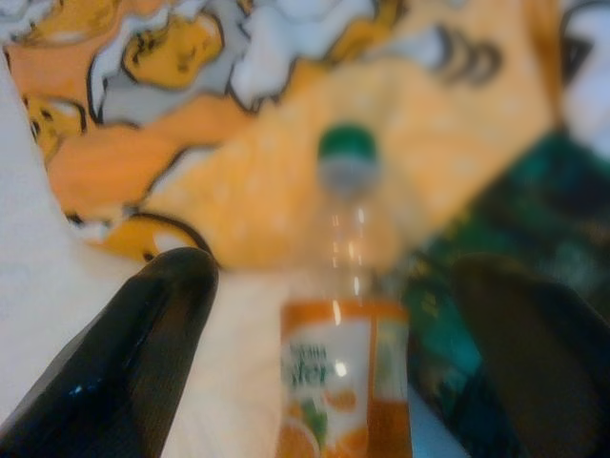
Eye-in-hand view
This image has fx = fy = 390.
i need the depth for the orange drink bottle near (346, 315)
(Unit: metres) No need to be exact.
Estimated at 0.14 meters.
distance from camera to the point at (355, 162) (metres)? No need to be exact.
Approximately 0.18 meters.
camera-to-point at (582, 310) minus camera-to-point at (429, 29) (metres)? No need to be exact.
Close to -0.22 meters.
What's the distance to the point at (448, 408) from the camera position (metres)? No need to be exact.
Around 0.16 meters.
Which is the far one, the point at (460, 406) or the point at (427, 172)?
The point at (427, 172) is further.
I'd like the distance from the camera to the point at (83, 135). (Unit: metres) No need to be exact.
Roughly 0.33 meters from the viewpoint.
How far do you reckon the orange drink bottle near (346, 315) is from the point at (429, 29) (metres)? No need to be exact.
0.25 meters or so.
